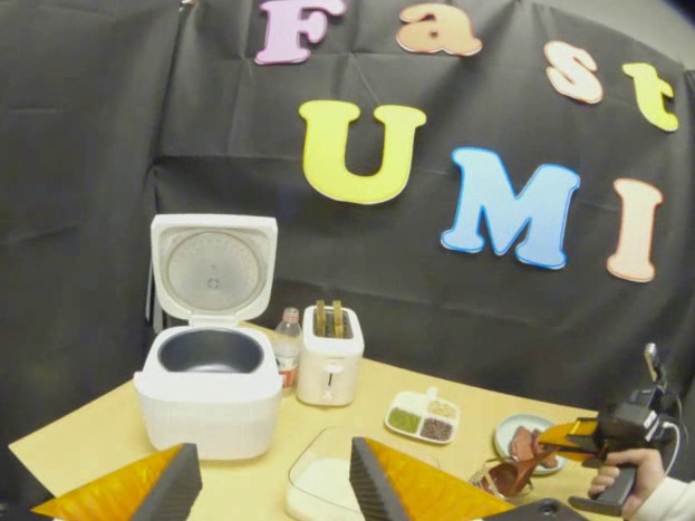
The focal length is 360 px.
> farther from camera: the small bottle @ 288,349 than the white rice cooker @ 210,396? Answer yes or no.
yes
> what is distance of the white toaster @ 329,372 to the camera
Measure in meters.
Its depth is about 0.741 meters.
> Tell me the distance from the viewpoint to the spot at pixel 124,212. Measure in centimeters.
I'd estimate 102.7 centimeters.
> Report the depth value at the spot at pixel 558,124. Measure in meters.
Close to 0.811 meters.
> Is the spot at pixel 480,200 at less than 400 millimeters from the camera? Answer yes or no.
no
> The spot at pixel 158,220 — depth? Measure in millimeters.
641 millimeters, roughly.
